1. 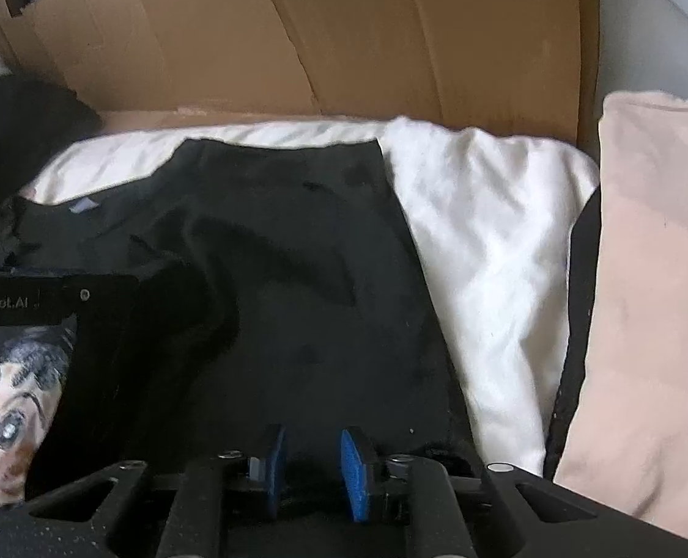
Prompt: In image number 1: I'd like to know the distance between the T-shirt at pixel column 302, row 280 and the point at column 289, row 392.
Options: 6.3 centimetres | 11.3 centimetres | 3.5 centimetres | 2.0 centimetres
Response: 6.3 centimetres

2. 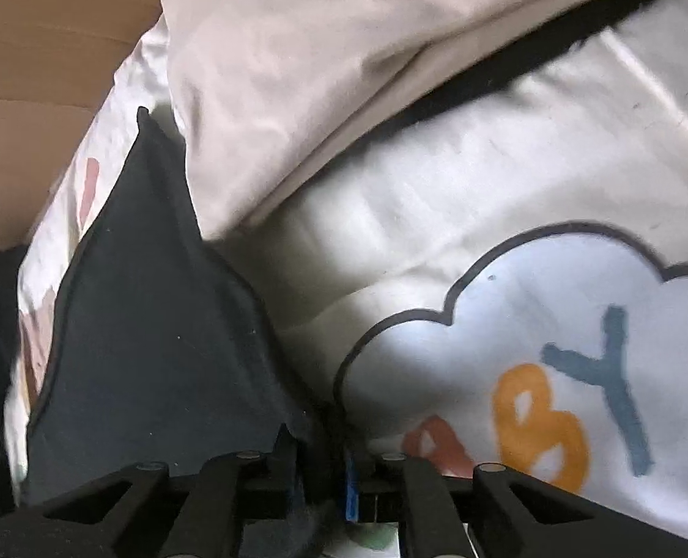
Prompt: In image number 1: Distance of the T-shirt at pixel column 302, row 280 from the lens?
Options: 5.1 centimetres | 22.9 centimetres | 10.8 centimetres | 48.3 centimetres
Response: 22.9 centimetres

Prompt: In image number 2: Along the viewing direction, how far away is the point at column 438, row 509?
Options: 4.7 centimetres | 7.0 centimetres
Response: 7.0 centimetres

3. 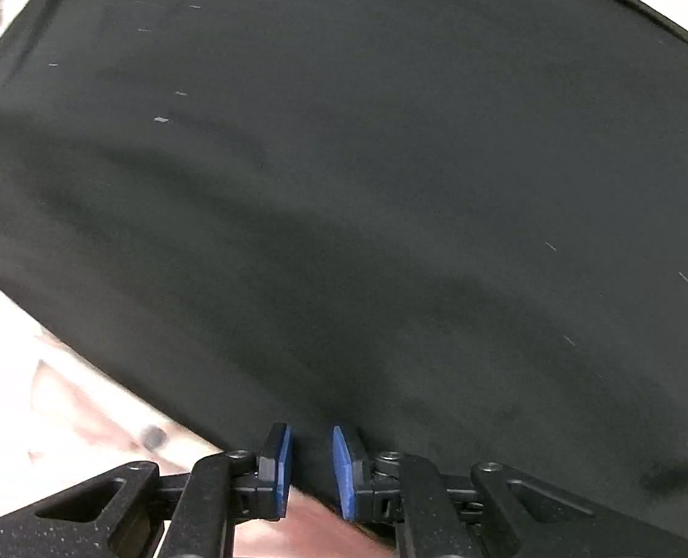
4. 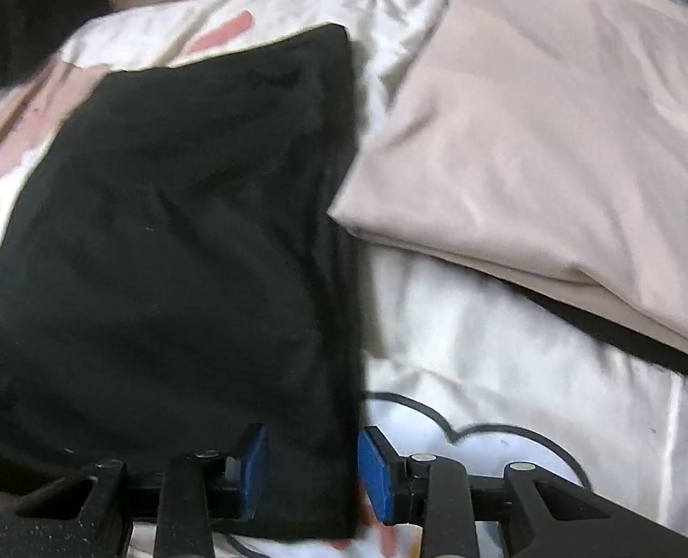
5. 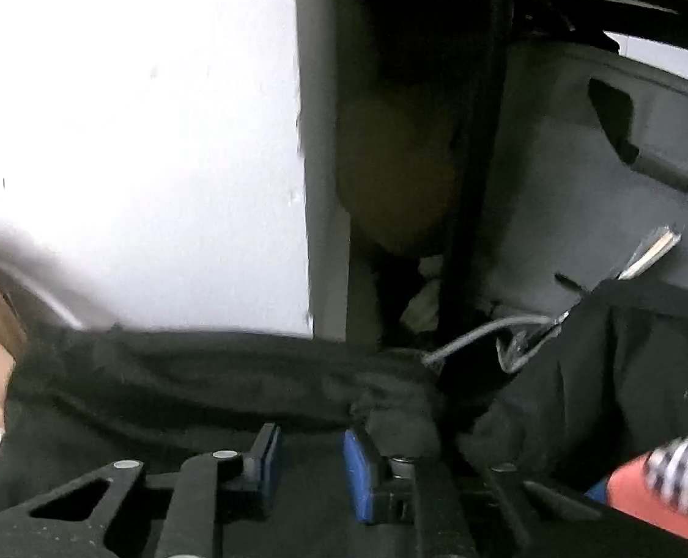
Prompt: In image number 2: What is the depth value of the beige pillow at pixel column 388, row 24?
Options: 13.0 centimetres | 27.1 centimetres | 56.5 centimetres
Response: 13.0 centimetres

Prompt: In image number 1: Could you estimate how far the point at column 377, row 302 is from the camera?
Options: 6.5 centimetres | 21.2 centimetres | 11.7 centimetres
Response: 21.2 centimetres

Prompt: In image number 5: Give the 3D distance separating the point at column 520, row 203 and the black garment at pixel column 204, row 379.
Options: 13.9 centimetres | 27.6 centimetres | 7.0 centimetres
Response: 27.6 centimetres

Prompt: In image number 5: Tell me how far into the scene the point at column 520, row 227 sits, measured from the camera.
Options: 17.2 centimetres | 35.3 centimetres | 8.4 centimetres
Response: 35.3 centimetres

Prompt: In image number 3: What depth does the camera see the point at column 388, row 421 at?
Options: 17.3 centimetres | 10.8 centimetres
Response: 17.3 centimetres

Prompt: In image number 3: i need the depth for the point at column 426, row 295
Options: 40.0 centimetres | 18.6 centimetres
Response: 18.6 centimetres

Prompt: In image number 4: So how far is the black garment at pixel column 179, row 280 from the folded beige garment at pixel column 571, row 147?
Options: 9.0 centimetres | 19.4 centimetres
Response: 19.4 centimetres

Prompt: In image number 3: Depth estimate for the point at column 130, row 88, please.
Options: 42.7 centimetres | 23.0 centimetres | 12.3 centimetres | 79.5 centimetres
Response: 23.0 centimetres

